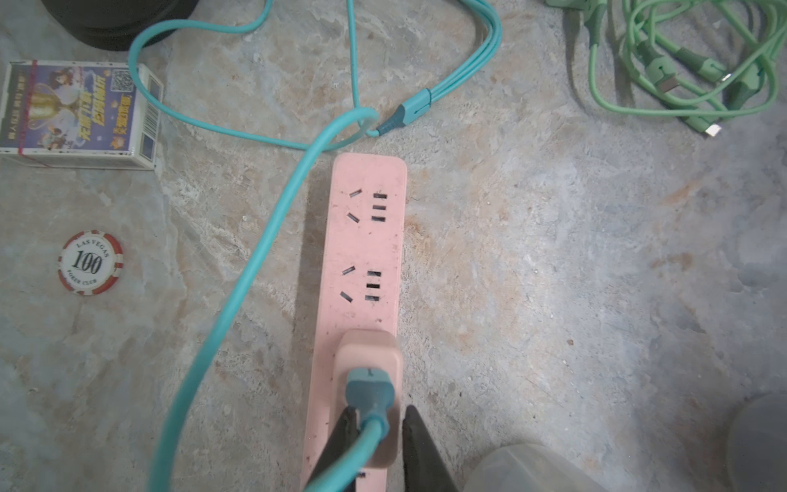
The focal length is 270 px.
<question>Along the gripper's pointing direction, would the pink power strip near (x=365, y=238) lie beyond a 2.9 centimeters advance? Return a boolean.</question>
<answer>True</answer>
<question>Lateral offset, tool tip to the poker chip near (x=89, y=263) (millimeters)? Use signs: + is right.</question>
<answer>-178</answer>
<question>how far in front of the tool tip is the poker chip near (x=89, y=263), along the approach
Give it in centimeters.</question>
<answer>8.7</answer>
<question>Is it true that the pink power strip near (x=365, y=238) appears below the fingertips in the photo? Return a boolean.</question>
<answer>False</answer>
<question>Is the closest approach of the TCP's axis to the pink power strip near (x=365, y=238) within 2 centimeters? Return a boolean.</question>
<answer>False</answer>
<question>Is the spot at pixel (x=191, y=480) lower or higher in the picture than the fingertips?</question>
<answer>Lower</answer>
